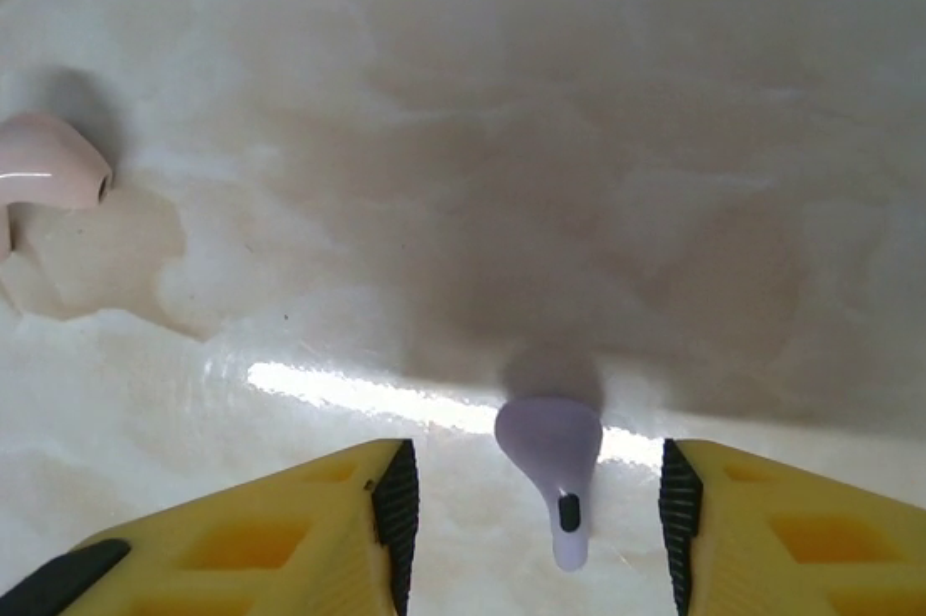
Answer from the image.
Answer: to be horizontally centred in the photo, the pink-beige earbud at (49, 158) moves right.
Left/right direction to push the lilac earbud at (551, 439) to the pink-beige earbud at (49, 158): left.
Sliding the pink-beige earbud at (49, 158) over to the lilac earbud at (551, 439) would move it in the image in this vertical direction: down.
